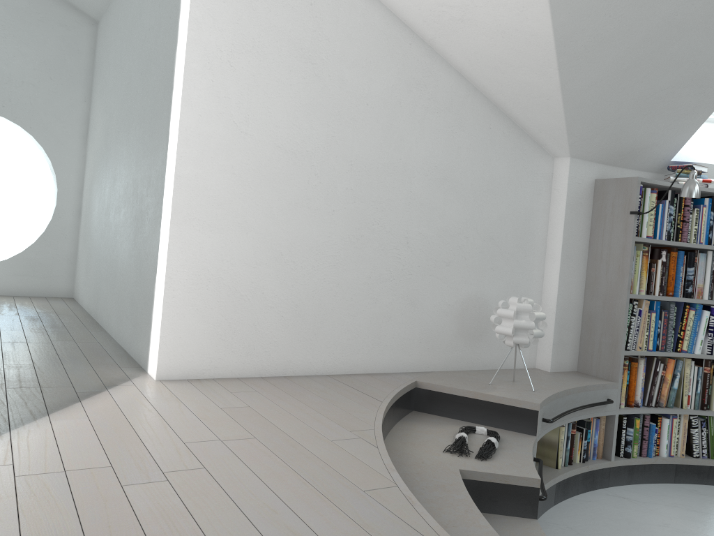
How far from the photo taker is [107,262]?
4421mm

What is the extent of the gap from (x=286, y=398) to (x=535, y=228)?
2.24m

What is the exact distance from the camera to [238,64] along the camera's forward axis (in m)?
3.13

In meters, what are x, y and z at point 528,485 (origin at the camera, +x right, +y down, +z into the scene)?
(0.73, 1.00, 2.62)

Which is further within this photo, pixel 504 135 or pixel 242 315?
pixel 504 135

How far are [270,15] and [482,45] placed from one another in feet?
3.93

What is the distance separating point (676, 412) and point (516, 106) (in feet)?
7.81

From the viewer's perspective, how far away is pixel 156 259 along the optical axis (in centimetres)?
316

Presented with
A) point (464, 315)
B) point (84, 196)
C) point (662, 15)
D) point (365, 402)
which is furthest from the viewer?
point (84, 196)

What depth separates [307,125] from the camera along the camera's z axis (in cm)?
334

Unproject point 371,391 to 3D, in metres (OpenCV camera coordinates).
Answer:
(0.08, 0.73, 3.19)

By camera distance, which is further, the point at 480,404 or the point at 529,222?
the point at 529,222

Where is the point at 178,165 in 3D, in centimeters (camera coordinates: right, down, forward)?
(-87, -41, 300)

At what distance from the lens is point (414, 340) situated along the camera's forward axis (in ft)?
12.4

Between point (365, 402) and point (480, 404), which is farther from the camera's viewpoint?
point (480, 404)

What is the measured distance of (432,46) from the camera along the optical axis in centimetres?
373

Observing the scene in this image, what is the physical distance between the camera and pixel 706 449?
433 centimetres

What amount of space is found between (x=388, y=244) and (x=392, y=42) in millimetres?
1177

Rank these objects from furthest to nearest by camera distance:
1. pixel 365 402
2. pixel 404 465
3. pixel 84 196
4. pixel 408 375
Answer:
pixel 84 196 → pixel 408 375 → pixel 365 402 → pixel 404 465

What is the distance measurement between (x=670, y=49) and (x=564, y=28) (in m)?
0.76

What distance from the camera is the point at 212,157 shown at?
308 cm

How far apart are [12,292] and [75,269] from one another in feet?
1.85

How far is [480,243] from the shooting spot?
13.2 ft
